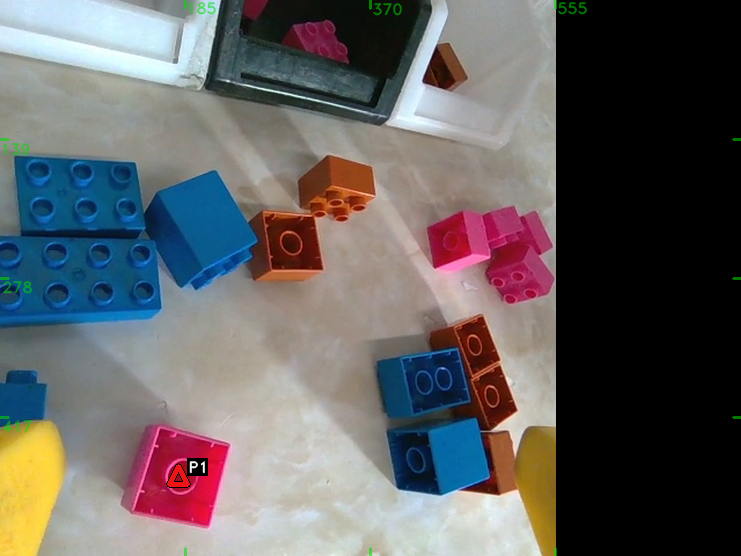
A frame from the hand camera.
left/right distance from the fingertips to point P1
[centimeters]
4.2 to the left

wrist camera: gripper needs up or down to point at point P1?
down

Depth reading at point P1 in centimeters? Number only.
17.6

